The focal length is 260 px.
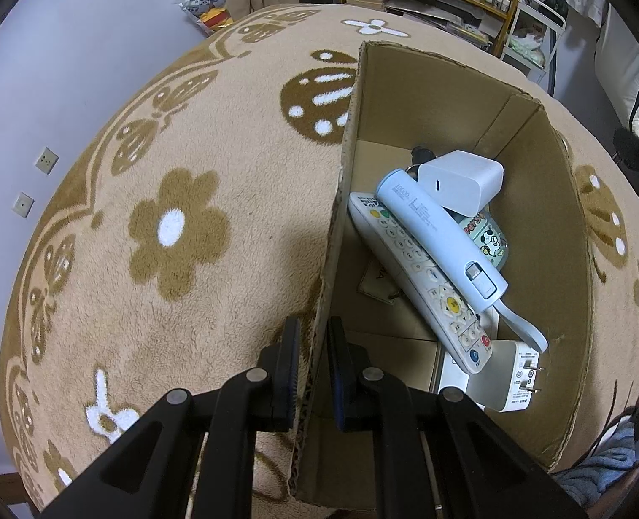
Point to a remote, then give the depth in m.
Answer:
(426,278), 0.147 m

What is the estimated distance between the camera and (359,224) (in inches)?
6.89

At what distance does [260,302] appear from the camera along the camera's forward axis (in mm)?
183

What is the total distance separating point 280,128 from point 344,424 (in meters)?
0.24

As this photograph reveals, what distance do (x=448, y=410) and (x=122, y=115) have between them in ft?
1.62

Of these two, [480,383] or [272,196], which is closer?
[480,383]

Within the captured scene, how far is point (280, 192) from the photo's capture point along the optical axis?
20.6cm

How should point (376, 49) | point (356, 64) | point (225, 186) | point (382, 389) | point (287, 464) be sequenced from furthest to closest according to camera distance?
point (356, 64), point (225, 186), point (287, 464), point (376, 49), point (382, 389)

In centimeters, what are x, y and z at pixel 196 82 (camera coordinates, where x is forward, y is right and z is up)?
(27.0, -16.9, 24.5)

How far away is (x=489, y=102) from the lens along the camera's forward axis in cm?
13.4

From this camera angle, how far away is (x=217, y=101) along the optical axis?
24.6 cm

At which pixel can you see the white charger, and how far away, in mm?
(464, 183), 144 mm

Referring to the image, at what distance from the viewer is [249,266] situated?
191mm

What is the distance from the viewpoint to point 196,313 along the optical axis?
0.18 meters

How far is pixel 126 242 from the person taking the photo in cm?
20.3

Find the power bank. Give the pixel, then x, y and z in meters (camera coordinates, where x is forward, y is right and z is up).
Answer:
(438, 235), at (0.145, 0.072, 0.014)

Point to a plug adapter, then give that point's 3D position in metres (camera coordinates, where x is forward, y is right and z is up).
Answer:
(521, 375), at (0.107, 0.119, -0.068)

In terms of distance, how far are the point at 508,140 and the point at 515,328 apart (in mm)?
153

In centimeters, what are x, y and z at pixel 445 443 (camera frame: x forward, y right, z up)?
(5.2, 3.5, -5.0)

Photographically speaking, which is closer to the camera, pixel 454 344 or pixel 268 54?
pixel 454 344

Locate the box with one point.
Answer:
(527, 244)

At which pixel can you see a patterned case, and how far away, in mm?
(489, 240), 164 mm

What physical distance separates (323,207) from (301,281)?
0.06m
